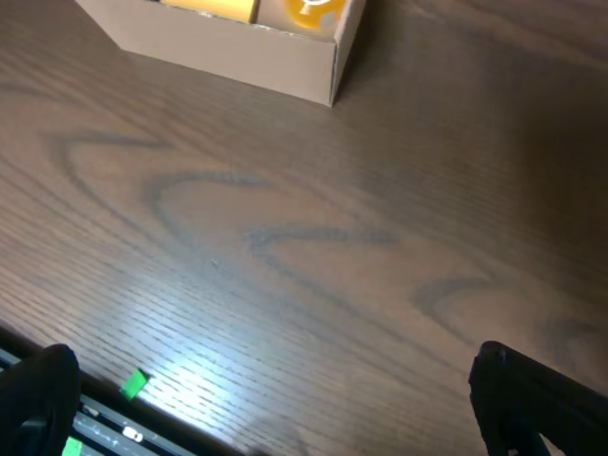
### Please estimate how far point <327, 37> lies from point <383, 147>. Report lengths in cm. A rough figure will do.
Close to 10cm.

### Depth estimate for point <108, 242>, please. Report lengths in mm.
About 332mm from the camera.

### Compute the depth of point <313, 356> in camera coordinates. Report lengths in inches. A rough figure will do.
About 13in.

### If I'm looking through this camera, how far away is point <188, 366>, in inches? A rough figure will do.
Roughly 13in.

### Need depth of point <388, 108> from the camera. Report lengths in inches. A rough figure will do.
Point <388, 108> sits about 13in away.

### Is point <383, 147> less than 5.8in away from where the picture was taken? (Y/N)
N

